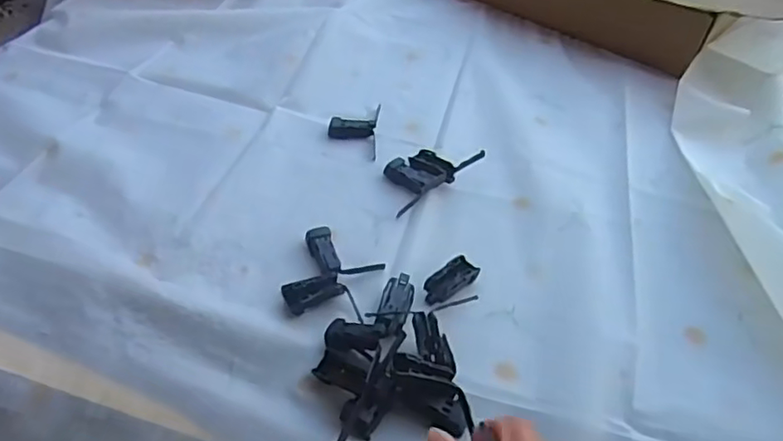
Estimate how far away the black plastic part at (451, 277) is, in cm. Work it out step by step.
Edge pixels: (426, 303), (477, 267)
True size ≈ 4.9 cm
Apparent size = √((477 − 426)² + (303 − 267)²) = 62 px
Focal length ≈ 590 px
Depth = focal length × true size ÷ apparent size = 590 × 4.9 ÷ 62 = 46.6 cm
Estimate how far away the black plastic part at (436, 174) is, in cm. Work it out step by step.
Edge pixels: (398, 212), (485, 154)
True size ≈ 9.8 cm
Apparent size = √((485 − 398)² + (212 − 154)²) = 105 px
Depth = focal length × true size ÷ apparent size = 590 × 9.8 ÷ 105 = 55.1 cm
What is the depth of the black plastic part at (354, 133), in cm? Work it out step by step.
Edge pixels: (375, 108), (374, 160)
True size ≈ 5.3 cm
Apparent size = √((375 − 374)² + (160 − 108)²) = 52 px
Depth = focal length × true size ÷ apparent size = 590 × 5.3 ÷ 52 = 60.1 cm
